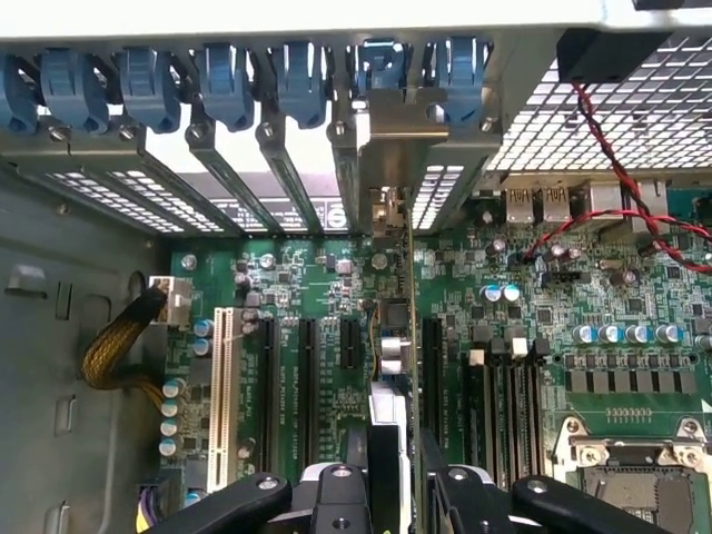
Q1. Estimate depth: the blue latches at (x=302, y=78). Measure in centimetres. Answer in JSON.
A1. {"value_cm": 10.7}

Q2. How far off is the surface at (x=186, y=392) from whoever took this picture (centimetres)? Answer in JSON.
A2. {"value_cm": 22.0}

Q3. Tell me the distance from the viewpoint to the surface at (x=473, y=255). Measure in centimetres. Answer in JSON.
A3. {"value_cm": 22.7}

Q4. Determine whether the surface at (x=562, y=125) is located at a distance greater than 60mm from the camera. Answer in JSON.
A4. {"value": true}

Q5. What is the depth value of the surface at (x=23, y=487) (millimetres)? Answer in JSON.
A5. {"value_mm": 143}

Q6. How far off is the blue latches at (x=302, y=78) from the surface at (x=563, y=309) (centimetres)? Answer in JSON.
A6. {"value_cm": 17.8}

